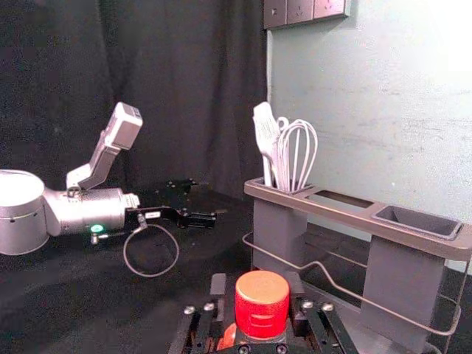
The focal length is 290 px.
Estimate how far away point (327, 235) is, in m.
0.583
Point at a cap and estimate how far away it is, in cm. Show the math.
Pixel: (262, 291)
Opposite edges: (261, 271), (261, 338)
Size in the image = 338 - 271 = 67 px
Actual size ≈ 2.7 cm
Distance = focal length * actual size / size in the image = 290 * 2.7 / 67 = 11.7 cm
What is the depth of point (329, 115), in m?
0.865
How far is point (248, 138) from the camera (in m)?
0.995
